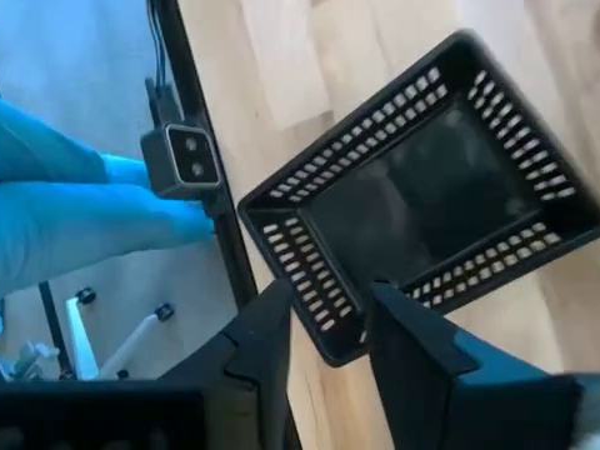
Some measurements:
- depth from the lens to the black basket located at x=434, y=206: 25.6 cm
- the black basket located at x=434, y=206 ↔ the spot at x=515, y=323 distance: 8.5 cm
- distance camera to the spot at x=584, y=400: 3.7 cm
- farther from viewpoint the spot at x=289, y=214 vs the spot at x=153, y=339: The spot at x=153, y=339
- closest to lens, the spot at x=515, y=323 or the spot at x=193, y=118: The spot at x=515, y=323
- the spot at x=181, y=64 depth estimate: 31.4 cm
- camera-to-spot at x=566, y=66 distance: 22.6 cm
